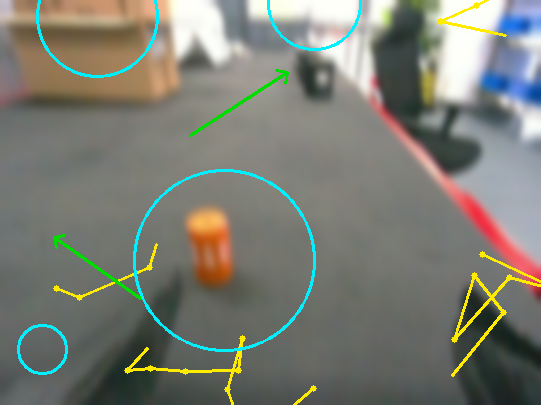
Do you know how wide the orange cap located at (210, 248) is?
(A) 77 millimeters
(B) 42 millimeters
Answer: (B) 42 millimeters
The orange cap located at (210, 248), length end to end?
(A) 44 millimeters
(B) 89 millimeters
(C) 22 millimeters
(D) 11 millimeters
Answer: (B) 89 millimeters
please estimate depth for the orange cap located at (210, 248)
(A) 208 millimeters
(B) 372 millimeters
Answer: (B) 372 millimeters
